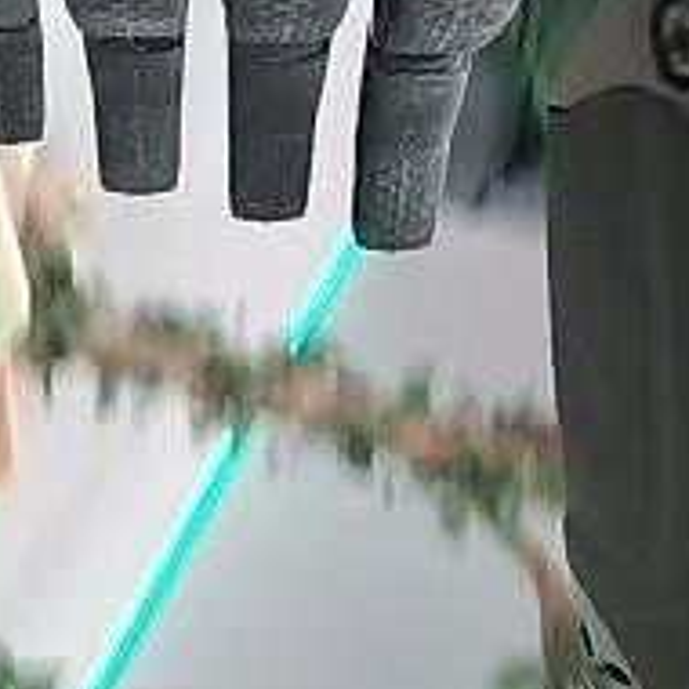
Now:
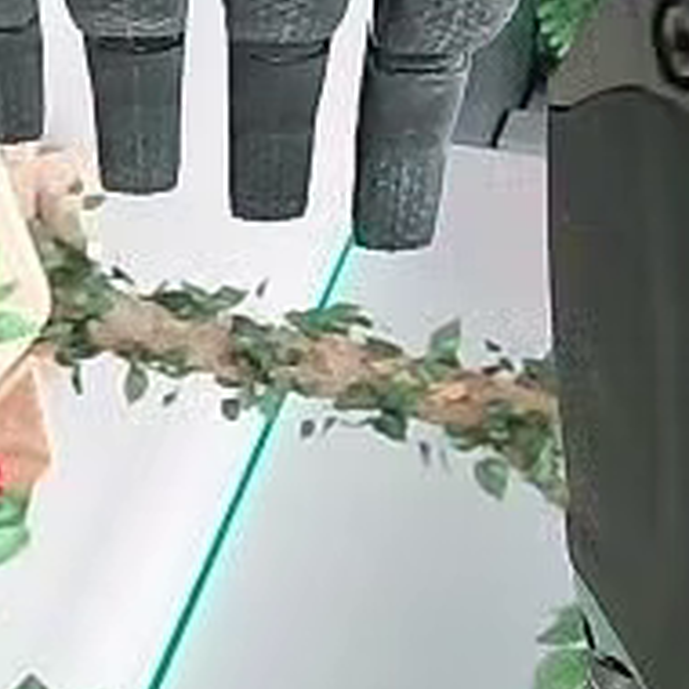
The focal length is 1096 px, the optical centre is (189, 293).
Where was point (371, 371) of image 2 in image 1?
[342, 399]
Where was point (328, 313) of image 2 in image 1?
[300, 351]
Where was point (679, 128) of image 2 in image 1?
on the gripper
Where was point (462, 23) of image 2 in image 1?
on the gripper
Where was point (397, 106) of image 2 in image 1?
on the gripper
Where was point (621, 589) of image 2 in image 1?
on the gripper
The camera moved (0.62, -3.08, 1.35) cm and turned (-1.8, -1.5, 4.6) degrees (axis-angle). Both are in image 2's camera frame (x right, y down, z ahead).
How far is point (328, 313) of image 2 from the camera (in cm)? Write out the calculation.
Same point in image 1: (300, 351)
Lens distortion: small
Corrected for the turn = (300, 351) rotated by (1.8, 1.5, -4.6) degrees = (332, 306)
Parallax in y = 306 - 313 = -7 px, too small to triangulate
Depth ≈ 138.1 cm
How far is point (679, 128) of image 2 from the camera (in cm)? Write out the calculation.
Same point in image 1: it moves with the camera, so can't triangulate
Depth ≈ 7.4 cm
